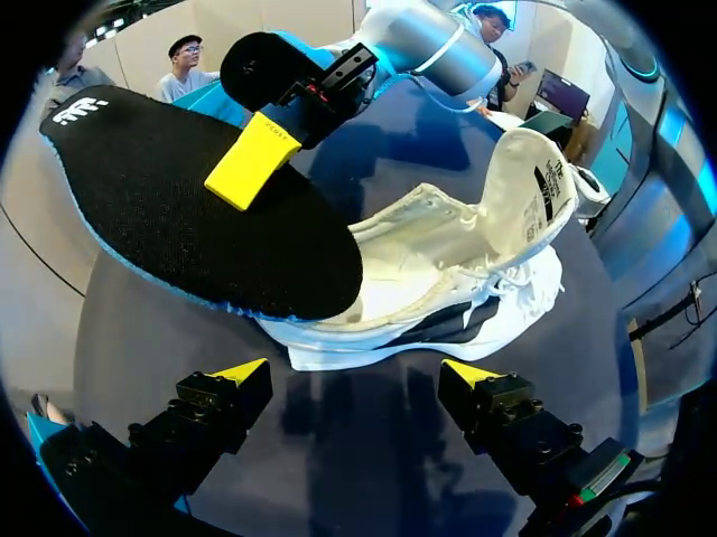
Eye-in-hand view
(1) Work out how far the point at <429, 292> is from the camera's viewpoint. Give it in inches. Digits only.
Solution: 4.5
(2) Which one is farther, camera-wise: the point at <240, 145> or the point at <341, 271>?
Solution: point at <341, 271>
(3) Can you tell how far the point at <270, 263> is from the camera in inches? Digits only.
Solution: 3.3
(4) Determine the distance from the point at <421, 305> to the point at <309, 293>. Give it in inches. Digits only.
Solution: 2.3
